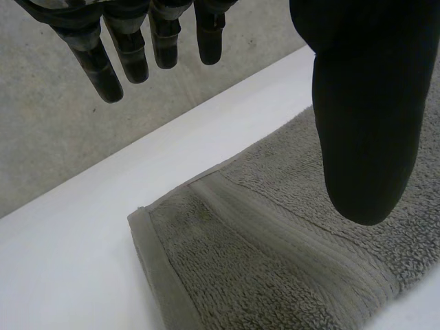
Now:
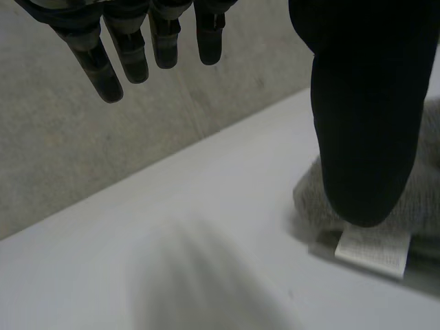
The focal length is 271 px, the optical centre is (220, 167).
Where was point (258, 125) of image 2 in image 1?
[252, 87]
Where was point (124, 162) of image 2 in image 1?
[113, 135]
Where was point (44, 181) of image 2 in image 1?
[29, 159]
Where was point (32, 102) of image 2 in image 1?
[5, 73]
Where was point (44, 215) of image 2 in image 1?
[34, 195]
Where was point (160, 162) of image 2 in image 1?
[152, 133]
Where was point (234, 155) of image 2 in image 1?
[230, 118]
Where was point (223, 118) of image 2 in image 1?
[215, 83]
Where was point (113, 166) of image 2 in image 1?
[102, 139]
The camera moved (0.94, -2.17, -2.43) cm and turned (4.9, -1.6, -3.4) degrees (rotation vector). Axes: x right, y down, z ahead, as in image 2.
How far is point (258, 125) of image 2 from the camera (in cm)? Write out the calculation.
In image 1: (252, 87)
Lens distortion: small
With the camera's turn undone = (252, 87) rotated by (-4.9, 1.6, 3.4) degrees = (263, 114)
Shift in y = 114 - 125 = -11 px
Pixels from centre = 114 - 167 = -53 px
Depth = (focal length * move down - pixels from centre * move ahead) / shift = (271 * (-2.17) - (-53) * (-2.43)) / (-11) = (-588.07 - 128.79) / (-11) = -716.86 / (-11) = 65.2 cm
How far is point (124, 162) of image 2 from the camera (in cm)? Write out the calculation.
In image 1: (113, 135)
Lens distortion: small
With the camera's turn undone = (113, 135) rotated by (-4.9, 1.6, 3.4) degrees = (124, 153)
Shift in y = 153 - 162 = -9 px, too small to triangulate
Depth ~ 62.9 cm
